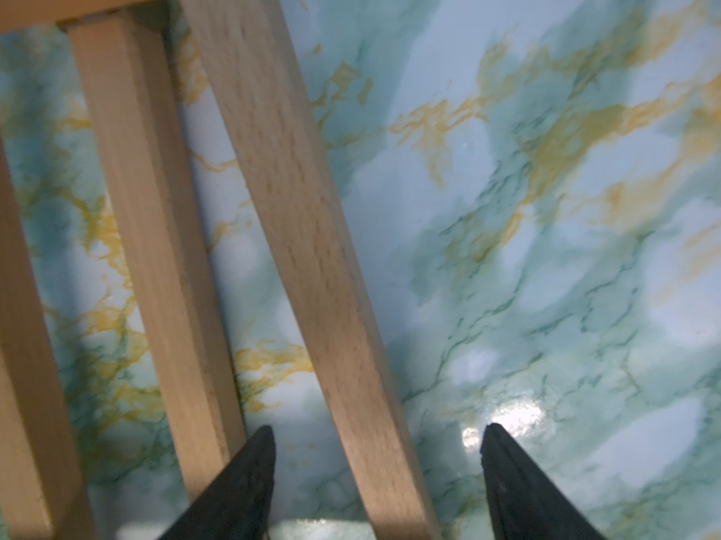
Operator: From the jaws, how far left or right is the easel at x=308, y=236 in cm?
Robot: left 1.6
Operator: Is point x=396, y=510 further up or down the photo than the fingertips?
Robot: down
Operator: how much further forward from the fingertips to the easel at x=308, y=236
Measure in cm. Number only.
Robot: 0.7
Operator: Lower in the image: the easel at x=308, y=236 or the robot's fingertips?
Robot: the robot's fingertips
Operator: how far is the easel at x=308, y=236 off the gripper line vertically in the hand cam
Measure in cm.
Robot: up 6.1
